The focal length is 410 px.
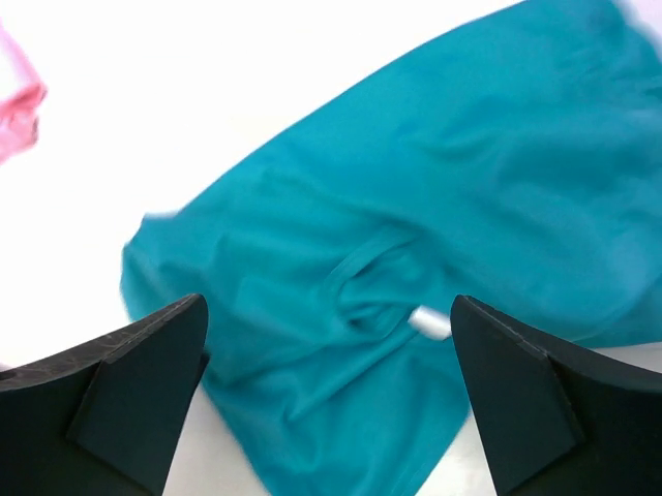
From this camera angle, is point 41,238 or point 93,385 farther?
point 41,238

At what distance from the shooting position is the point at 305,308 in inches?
11.92

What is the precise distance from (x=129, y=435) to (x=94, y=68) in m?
0.46

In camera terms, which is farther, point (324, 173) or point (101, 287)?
point (101, 287)

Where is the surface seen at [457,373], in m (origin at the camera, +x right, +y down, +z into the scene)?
(0.090, 0.089, 0.285)

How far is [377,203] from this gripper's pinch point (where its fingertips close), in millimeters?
156

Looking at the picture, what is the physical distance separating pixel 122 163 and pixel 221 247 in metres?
0.18

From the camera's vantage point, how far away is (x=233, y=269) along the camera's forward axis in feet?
1.00

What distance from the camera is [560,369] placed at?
7.8 cm

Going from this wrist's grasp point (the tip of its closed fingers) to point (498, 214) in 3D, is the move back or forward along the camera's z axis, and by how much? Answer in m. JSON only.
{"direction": "forward", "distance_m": 0.104}

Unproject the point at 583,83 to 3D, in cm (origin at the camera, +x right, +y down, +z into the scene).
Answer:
(18.1, -11.6, 28.6)

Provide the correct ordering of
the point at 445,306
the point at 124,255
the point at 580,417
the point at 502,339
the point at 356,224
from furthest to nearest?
the point at 124,255, the point at 356,224, the point at 445,306, the point at 502,339, the point at 580,417

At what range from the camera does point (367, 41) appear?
0.34 m

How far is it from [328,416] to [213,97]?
29.9 cm

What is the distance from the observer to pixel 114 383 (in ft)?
0.29

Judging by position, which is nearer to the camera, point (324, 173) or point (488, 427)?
point (488, 427)

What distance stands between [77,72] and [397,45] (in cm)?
34.6

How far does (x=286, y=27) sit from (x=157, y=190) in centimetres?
19.2

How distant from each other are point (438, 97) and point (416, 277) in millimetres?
142

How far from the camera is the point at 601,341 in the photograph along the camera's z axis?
0.852 ft

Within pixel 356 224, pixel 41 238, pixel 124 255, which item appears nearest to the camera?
pixel 356 224

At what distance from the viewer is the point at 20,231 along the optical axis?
0.43 metres

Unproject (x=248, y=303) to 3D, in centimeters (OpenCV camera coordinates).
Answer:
(-6.0, 4.3, 30.7)

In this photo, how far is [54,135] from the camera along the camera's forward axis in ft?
1.43

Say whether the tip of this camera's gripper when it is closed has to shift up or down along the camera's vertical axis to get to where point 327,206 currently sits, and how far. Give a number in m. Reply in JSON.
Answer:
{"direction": "up", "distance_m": 0.049}

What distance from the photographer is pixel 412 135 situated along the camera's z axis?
310 mm

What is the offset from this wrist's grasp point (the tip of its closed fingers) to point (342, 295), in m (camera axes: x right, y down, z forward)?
(0.013, 0.016, 0.148)
